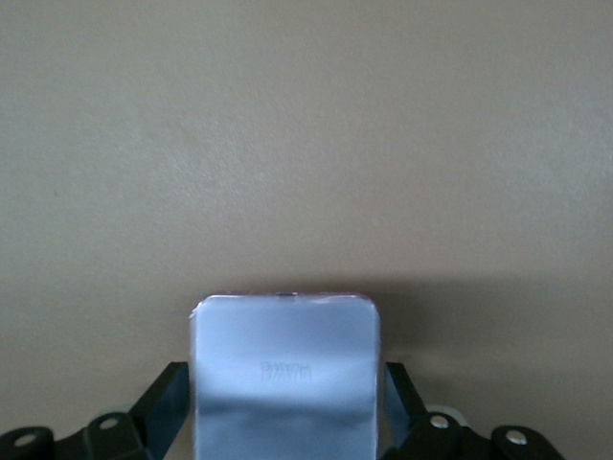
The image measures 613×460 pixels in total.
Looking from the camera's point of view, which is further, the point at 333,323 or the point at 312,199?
the point at 312,199

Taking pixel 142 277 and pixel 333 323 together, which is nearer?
pixel 333 323

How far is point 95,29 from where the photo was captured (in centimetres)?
16.4

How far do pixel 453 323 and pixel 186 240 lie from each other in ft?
0.42

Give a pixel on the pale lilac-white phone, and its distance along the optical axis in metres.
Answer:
(284, 374), 0.129 metres

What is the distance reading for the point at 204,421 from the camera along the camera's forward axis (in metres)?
0.13

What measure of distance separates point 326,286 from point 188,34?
0.13 metres

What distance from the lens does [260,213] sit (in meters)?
0.17

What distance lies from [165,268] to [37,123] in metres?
0.09

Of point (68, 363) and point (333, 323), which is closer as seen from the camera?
point (333, 323)

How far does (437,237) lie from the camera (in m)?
0.17

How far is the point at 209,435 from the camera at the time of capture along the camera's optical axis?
0.424ft

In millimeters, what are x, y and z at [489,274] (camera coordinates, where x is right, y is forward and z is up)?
(83, 169, -18)

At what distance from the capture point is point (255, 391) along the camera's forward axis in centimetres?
12.9

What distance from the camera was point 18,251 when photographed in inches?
6.47

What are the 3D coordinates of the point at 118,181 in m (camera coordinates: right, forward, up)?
(-0.085, 0.165, 0.023)

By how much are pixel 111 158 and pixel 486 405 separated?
0.20m

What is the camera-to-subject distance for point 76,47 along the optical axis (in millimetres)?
164
